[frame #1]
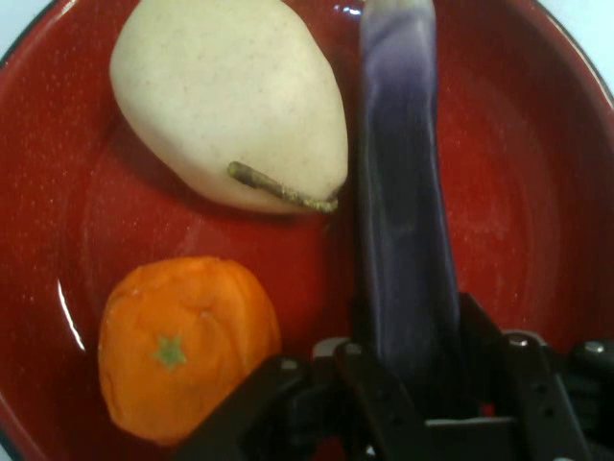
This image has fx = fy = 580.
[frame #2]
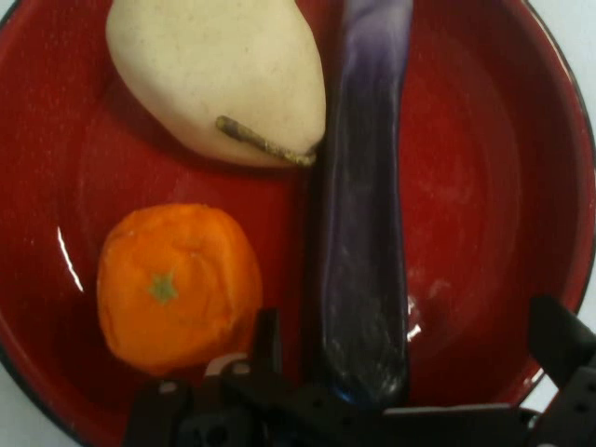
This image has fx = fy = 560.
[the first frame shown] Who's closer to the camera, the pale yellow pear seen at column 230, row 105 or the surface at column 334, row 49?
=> the pale yellow pear seen at column 230, row 105
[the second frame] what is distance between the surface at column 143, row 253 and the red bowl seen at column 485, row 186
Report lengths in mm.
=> about 153 mm
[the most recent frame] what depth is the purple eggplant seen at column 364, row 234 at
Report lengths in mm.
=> about 208 mm
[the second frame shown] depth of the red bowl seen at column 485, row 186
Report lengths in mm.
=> about 253 mm
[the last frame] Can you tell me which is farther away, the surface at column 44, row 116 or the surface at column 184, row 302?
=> the surface at column 44, row 116
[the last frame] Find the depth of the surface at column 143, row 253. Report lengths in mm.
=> about 186 mm
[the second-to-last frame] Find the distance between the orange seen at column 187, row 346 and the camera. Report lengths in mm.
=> about 172 mm
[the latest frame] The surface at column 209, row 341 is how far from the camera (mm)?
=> about 185 mm
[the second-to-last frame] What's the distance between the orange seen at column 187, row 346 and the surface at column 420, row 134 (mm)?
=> about 99 mm
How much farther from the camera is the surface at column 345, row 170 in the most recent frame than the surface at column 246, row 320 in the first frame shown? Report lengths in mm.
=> 37 mm
